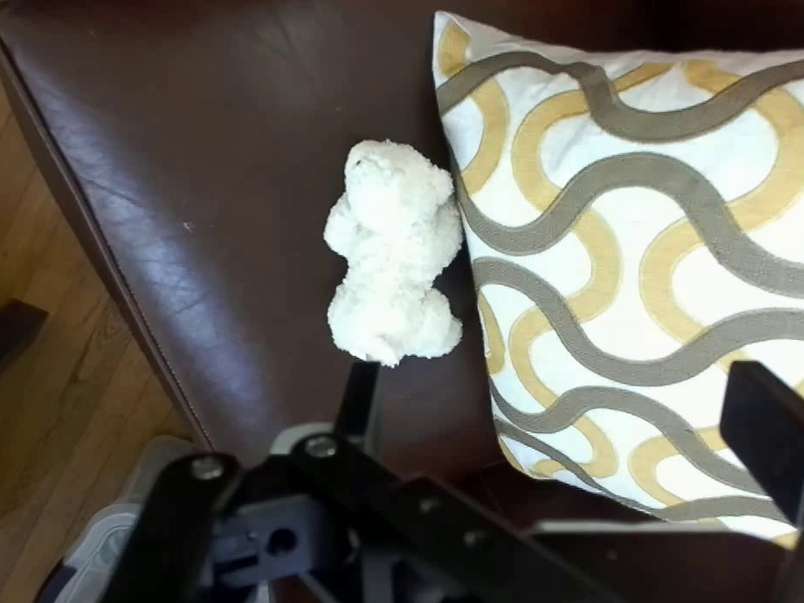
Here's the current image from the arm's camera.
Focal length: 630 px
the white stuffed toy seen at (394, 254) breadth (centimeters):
9
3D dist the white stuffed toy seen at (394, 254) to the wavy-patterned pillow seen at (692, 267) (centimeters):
20
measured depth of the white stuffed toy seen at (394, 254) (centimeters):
47
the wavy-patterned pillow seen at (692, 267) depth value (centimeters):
39
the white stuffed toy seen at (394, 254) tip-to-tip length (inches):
7
